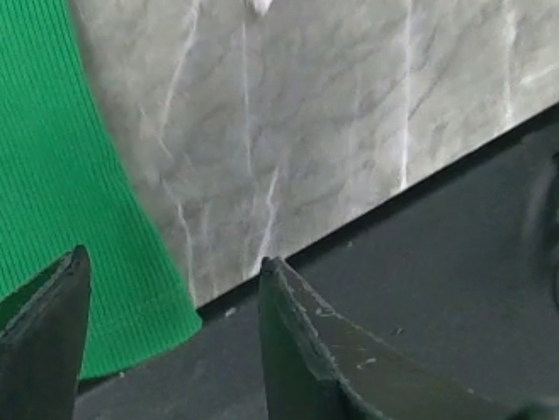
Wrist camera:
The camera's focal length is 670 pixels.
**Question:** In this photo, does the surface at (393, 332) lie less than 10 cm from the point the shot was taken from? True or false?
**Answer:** False.

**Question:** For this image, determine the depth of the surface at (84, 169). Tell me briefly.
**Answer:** Close to 17.2 cm.

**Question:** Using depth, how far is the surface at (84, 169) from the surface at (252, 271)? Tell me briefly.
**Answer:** 6.0 cm

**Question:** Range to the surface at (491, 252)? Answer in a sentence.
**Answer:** I'd say 23.1 cm.

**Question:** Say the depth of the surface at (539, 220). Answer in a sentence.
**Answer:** I'd say 23.5 cm.

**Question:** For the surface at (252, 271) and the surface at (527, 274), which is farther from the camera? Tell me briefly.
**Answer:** the surface at (527, 274)

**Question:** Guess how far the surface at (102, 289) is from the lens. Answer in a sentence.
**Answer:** It's 18.2 cm away.

